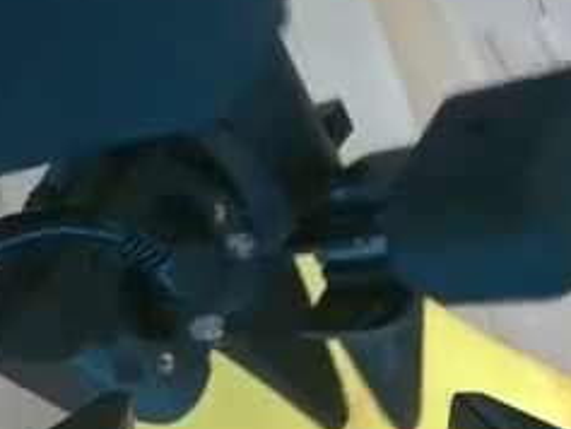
Input: From the camera's point of view, how much farther is point (x=543, y=54) than point (x=326, y=140)? [m]
Output: I'd say 0.222 meters.
Input: From the camera's point of view, how much farther is point (x=297, y=37) than point (x=99, y=237)? [m]
Output: I'd say 0.271 meters.
Input: From the camera's point of view, how much farther is point (x=268, y=162) than point (x=193, y=39)? [m]
Output: I'd say 0.084 meters.
Input: Camera-to-point (x=331, y=136) range? [m]
Output: Close to 0.224 meters.
Input: In the actual world, point (x=297, y=37) is how far from point (x=99, y=237)? [m]
Output: Best guess: 0.293 meters.
Input: Estimate how far point (x=326, y=140) lies from point (x=193, y=39) in the physical scene. [m]
Output: Roughly 0.102 meters.
